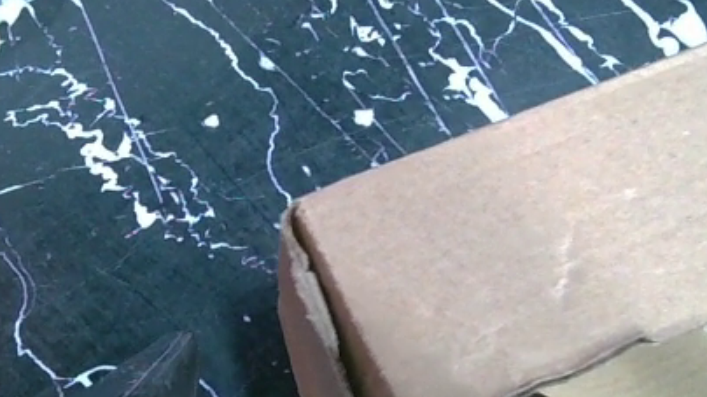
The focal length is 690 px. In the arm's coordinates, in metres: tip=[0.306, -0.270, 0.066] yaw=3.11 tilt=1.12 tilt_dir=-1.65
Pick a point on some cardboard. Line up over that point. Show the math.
Cardboard: pixel (489, 266)
Going straight down, the gripper lands at: (314, 353)
Error right in the image ≈ 0.026 m
Error up in the image ≈ 0.011 m
Image right, in the arm's axes = (cos(yaw), sin(yaw)) = (cos(3.11), sin(3.11)) = (-1.000, 0.032)
Image up, in the arm's axes = (-sin(yaw), cos(yaw)) = (-0.032, -1.000)
Move = error right · image right + error up · image up = 0.026 · (-1.000, 0.032) + 0.011 · (-0.032, -1.000) = (-0.026, -0.010) m
New position = tip + move = (0.306, -0.270) + (-0.026, -0.010) = (0.280, -0.280) m
Length of the move = √((-0.026)² + (-0.010)²) = 0.028 m
Lined up already (within 0.02 m)? 0.028 ≥ 0.02, so no
